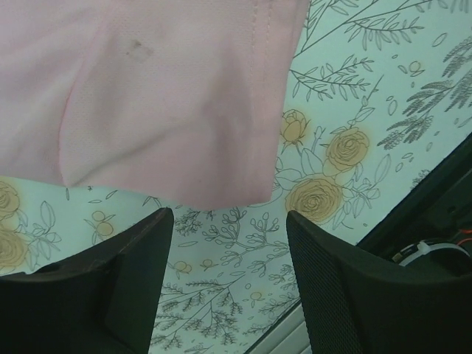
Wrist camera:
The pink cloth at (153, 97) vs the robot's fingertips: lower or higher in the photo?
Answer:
higher
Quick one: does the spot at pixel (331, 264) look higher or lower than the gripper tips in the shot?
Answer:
lower
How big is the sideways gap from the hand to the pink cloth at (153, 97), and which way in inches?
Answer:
1.6 in to the left
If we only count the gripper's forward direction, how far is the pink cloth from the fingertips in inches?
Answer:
about 1.9 in
